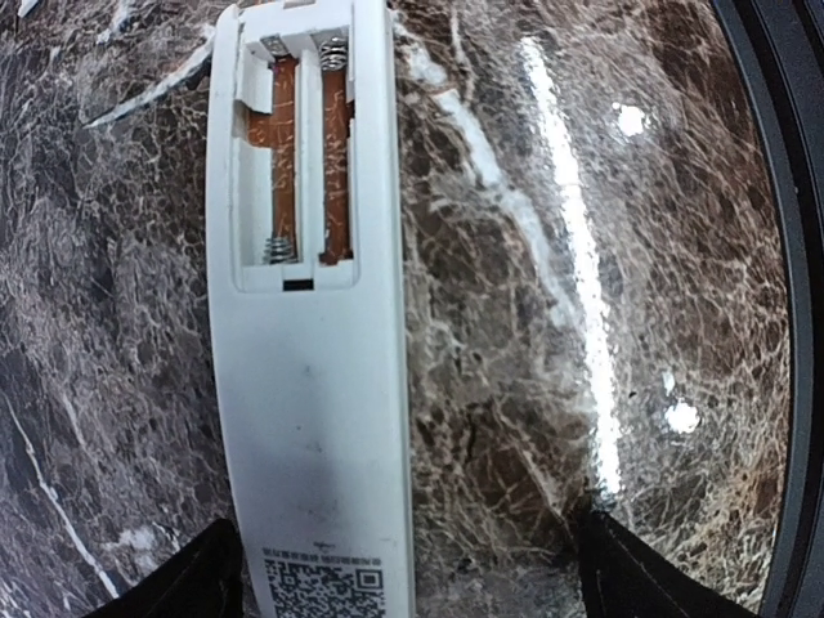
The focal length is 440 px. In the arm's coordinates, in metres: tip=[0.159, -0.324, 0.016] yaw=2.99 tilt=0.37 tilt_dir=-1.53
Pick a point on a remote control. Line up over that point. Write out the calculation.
Remote control: at (310, 412)
Where the gripper would land: (411, 545)
Gap right in the image ≈ -0.016 m
Gap up in the image ≈ 0.037 m
Image right, in the arm's axes = (cos(yaw), sin(yaw)) = (cos(2.99), sin(2.99)) = (-0.989, 0.151)
Image up, in the arm's axes = (-sin(yaw), cos(yaw)) = (-0.151, -0.989)
Move = gap right × image right + gap up × image up = -0.016 × (-0.989, 0.151) + 0.037 × (-0.151, -0.989) = (0.010, -0.039) m
Goal = tip + move = (0.159, -0.324) + (0.010, -0.039) = (0.169, -0.363) m
Distance to move = √(0.010² + (-0.039)²) = 0.040 m
Lined up already (within 0.02 m)? 0.040 ≥ 0.02, so no
